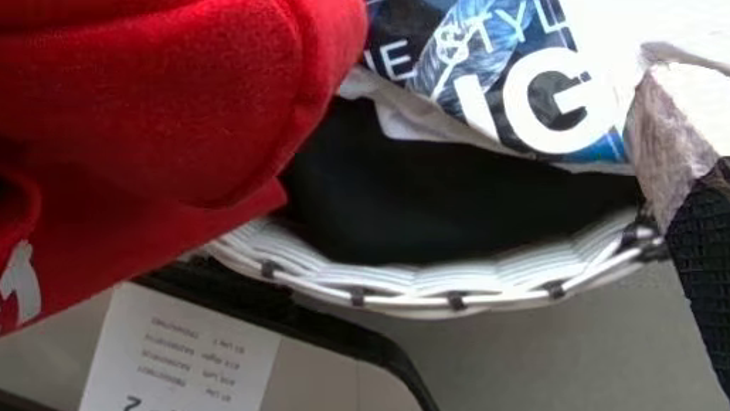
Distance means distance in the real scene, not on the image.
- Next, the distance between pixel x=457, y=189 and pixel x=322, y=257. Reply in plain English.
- ~7.4 cm
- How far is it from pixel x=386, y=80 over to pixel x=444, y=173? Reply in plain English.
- ~5.8 cm
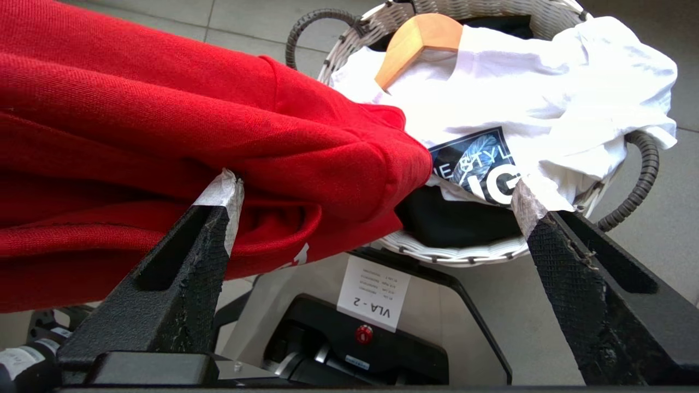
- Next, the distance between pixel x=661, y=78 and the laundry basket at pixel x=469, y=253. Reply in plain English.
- ~26.7 cm
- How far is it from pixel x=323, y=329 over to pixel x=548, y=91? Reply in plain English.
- ~48.4 cm
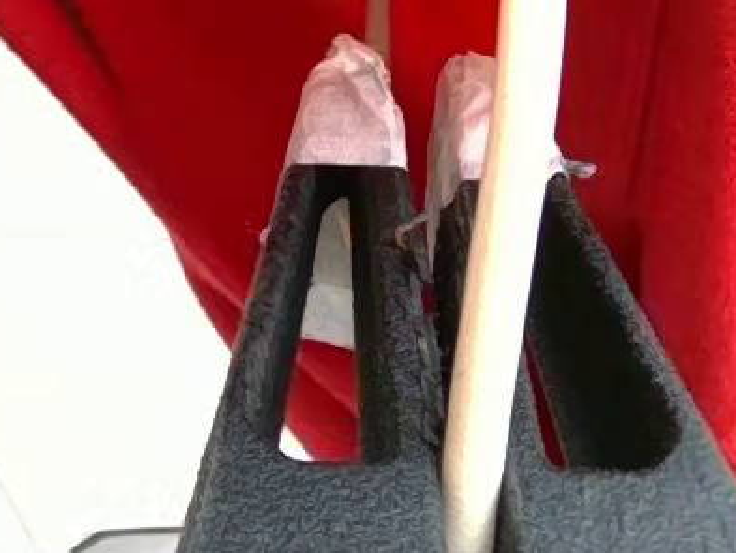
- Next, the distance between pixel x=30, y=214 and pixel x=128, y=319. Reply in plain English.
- ~16.5 cm
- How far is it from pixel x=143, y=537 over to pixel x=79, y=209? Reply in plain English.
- ~48.7 cm
